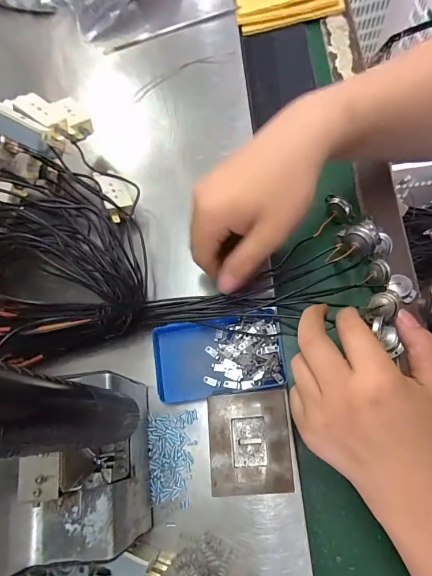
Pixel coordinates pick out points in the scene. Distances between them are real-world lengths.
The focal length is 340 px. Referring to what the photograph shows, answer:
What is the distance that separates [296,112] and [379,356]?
0.608ft

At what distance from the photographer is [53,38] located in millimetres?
534

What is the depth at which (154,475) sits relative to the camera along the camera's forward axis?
0.882 feet

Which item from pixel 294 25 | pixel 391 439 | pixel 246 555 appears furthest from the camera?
pixel 294 25

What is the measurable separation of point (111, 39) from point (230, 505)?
0.556 m

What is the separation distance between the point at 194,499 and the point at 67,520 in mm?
102

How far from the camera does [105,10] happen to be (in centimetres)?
50.2

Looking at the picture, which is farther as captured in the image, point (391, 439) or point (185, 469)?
point (185, 469)

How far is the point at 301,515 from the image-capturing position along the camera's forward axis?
24.5 centimetres

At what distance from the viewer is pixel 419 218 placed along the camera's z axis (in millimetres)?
861

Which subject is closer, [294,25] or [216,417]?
[216,417]

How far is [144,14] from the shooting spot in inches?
20.66

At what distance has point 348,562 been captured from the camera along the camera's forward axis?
23.6 cm

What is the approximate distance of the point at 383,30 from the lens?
4.637ft

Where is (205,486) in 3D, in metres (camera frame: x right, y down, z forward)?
(-0.009, 0.173, 0.260)

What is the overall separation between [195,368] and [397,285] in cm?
20.7

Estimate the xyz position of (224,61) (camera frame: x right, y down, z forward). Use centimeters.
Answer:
(1.3, -25.0, 45.6)

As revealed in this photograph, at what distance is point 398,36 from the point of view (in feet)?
3.979

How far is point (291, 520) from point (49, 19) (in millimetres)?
664

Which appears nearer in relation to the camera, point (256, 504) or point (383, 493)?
point (383, 493)

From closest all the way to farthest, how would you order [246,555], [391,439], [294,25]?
[391,439]
[246,555]
[294,25]

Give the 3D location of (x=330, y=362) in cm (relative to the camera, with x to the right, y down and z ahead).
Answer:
(7.5, 5.2, 21.0)

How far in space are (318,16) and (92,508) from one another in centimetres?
58.6
